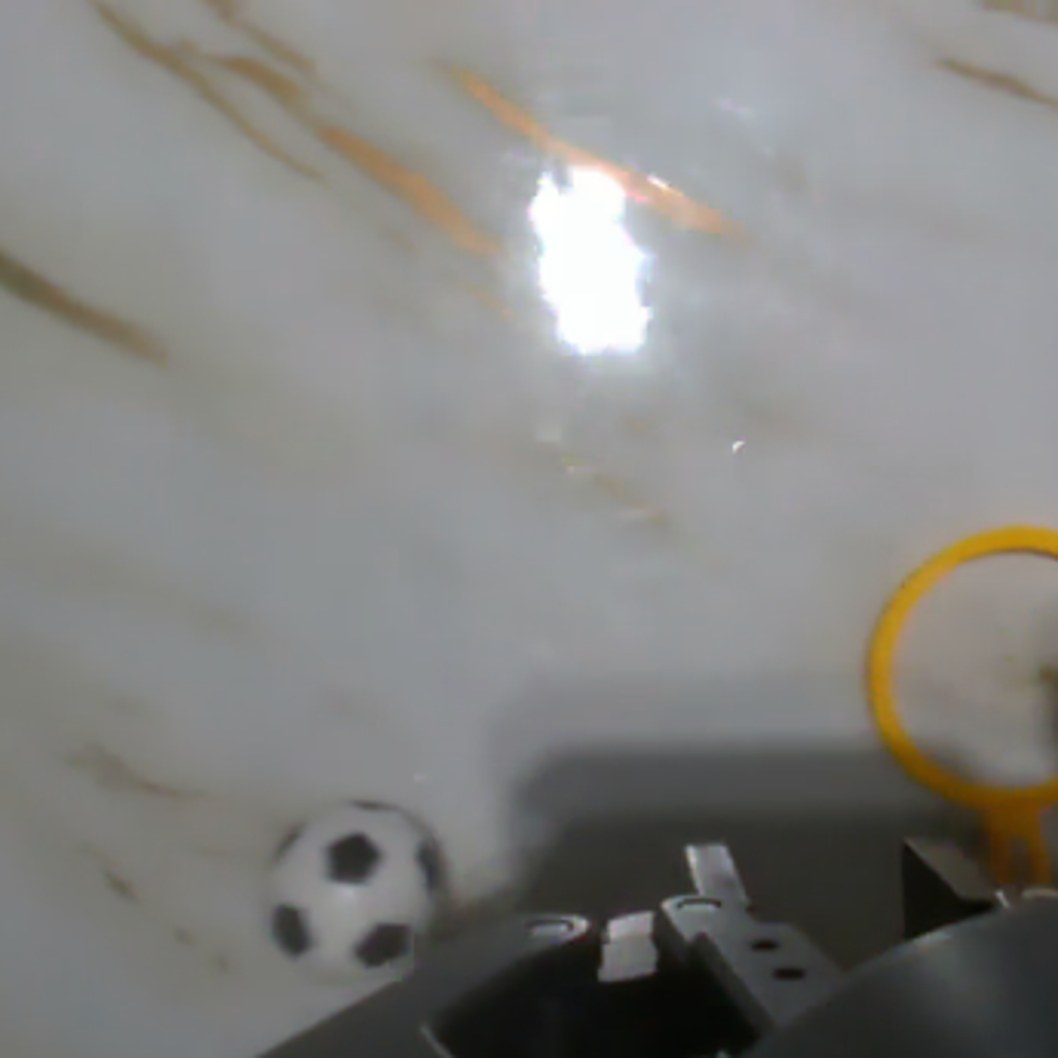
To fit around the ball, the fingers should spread three centimetres.
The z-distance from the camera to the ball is twenty-seven centimetres.
